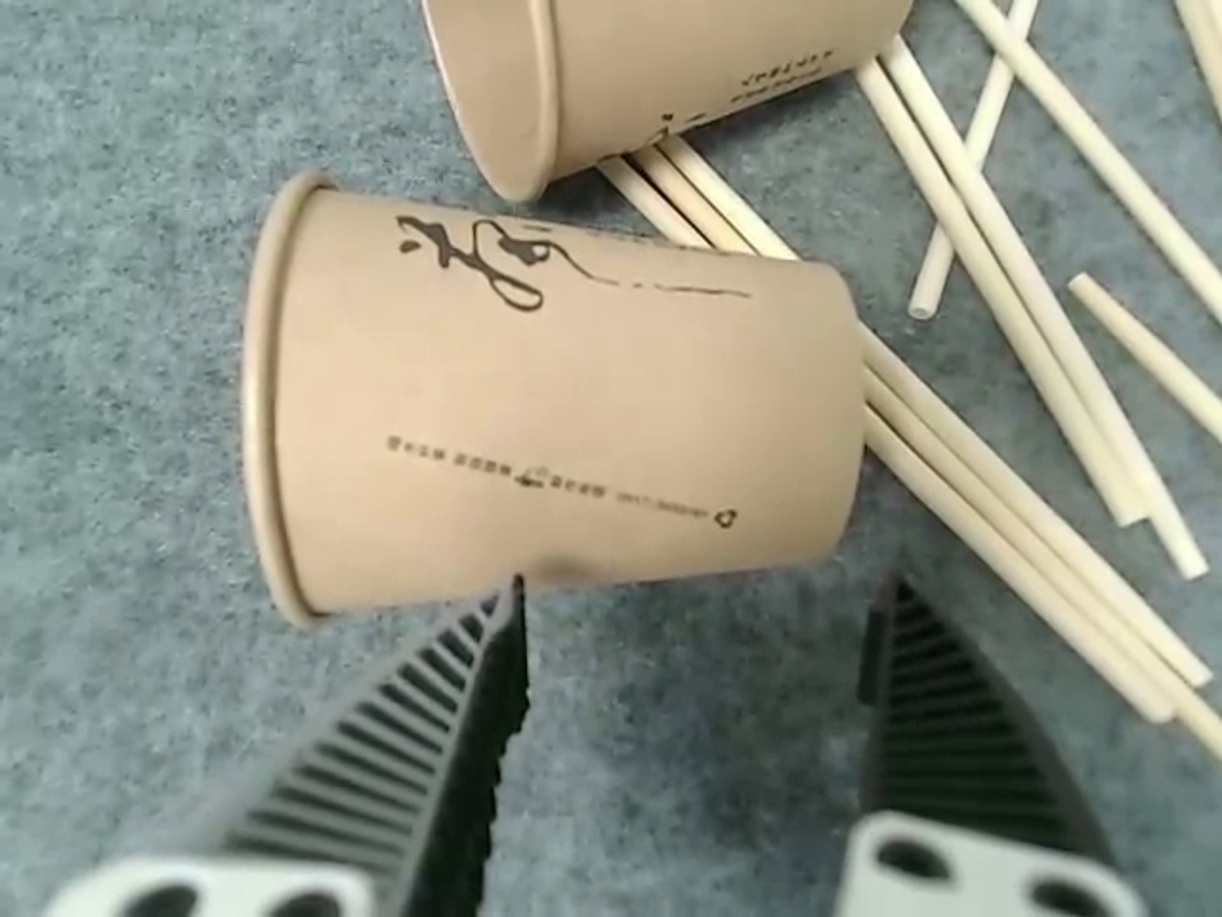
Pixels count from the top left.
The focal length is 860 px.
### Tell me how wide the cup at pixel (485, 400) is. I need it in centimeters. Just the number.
5.6

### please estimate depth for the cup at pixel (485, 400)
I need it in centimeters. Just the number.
12.0

